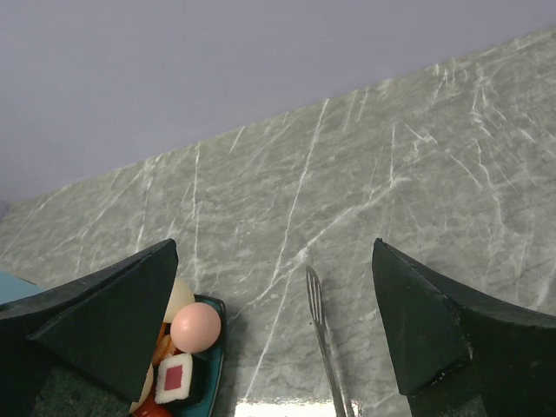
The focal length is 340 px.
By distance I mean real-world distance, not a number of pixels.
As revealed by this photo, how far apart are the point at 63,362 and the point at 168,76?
520 millimetres

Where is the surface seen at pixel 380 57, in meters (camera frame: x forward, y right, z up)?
(0.480, 0.136, 0.211)

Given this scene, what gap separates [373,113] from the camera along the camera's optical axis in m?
0.475

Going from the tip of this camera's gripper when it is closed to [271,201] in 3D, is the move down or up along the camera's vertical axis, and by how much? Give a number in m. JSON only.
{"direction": "up", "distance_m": 0.026}

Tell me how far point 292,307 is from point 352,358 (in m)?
0.080

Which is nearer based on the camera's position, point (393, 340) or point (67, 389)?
point (67, 389)

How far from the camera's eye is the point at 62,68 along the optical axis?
51.7 cm

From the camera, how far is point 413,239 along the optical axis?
34.6 cm

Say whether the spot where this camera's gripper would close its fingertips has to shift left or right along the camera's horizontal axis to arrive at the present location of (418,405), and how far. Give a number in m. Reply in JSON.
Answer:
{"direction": "right", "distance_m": 0.044}

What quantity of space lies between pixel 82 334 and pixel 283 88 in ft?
1.624

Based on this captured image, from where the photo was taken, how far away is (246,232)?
445 millimetres

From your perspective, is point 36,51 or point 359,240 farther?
point 36,51

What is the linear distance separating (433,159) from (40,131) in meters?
0.669

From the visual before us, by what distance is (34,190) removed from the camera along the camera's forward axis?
0.764 metres

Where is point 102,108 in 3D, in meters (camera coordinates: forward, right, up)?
(0.574, -0.308, 0.167)

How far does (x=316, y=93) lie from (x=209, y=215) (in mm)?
249

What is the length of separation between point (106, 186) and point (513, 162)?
0.663 meters

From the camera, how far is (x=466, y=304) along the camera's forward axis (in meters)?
0.080

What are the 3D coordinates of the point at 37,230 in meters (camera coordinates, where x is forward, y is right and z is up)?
(0.676, -0.493, -0.048)

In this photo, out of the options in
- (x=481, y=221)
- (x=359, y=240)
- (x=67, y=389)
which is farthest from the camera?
(x=359, y=240)

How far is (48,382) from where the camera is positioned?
0.234ft

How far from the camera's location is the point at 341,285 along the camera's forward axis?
1.144 feet

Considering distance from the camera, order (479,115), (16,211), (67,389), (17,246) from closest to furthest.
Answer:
1. (67,389)
2. (479,115)
3. (17,246)
4. (16,211)

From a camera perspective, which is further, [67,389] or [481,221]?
[481,221]

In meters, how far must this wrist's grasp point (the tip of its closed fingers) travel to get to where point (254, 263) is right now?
0.267

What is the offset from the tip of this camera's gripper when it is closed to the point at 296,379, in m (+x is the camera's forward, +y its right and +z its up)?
(0.164, 0.017, -0.141)

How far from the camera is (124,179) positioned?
64.8 centimetres
